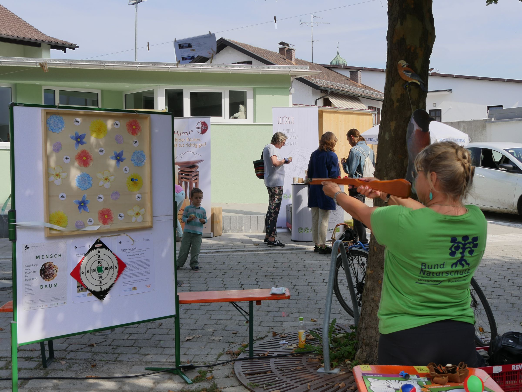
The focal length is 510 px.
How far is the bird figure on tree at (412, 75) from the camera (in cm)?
361.1
